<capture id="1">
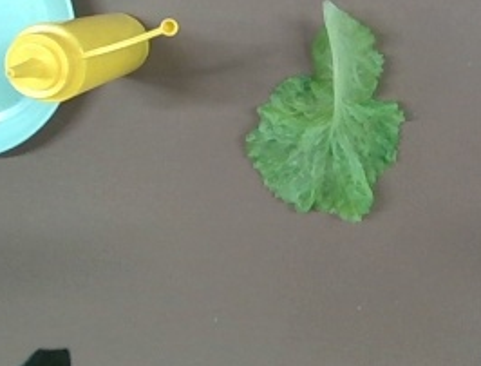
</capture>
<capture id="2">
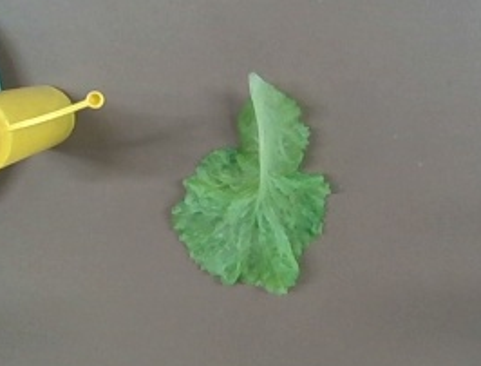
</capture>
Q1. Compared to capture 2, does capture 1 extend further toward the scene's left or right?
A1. Left

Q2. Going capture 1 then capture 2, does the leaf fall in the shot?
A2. Yes

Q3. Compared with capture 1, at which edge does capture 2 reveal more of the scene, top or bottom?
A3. Top

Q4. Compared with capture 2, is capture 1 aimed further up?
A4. No

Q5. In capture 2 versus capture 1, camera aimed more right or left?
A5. Right

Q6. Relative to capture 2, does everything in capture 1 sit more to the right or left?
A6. Right

